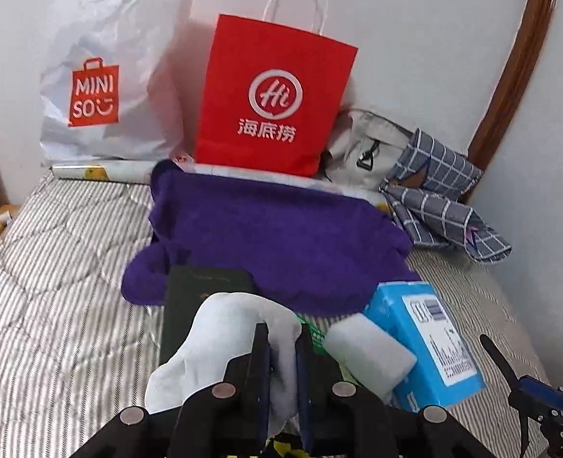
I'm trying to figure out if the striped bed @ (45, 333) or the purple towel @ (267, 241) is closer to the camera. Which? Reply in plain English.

The striped bed, I think.

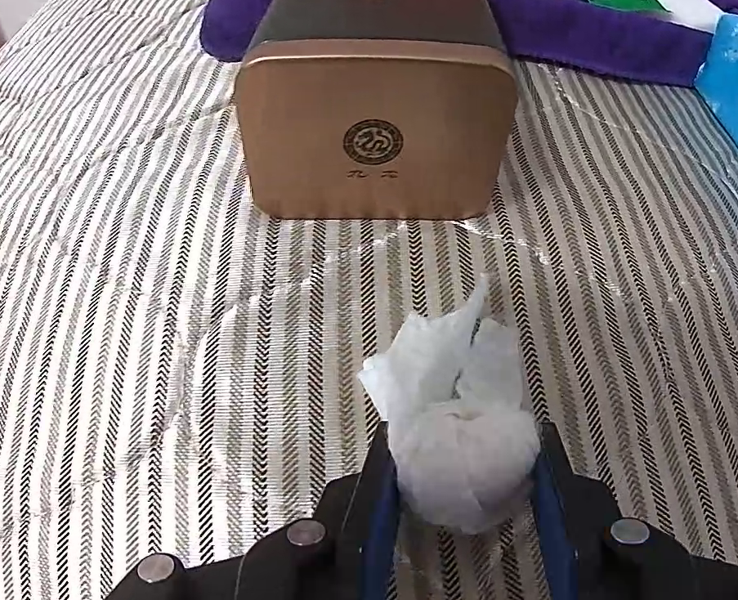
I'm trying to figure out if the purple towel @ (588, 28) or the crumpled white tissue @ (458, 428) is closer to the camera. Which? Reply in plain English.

The crumpled white tissue, I think.

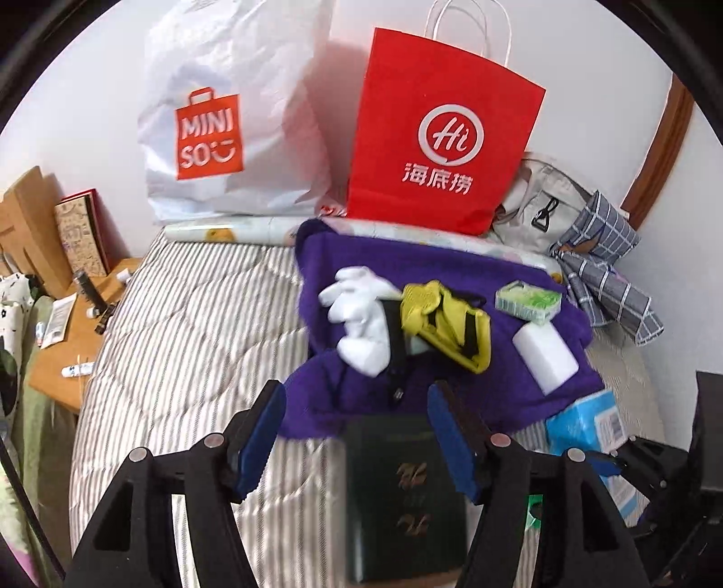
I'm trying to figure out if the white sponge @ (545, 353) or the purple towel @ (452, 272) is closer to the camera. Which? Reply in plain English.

The white sponge, I think.

